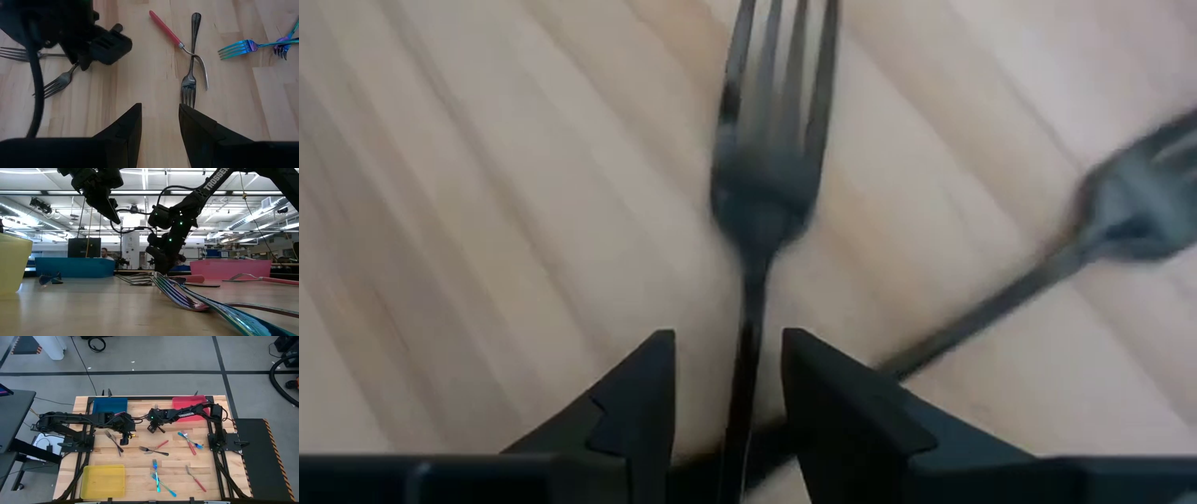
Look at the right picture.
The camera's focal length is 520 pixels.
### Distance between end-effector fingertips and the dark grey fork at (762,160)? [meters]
0.044

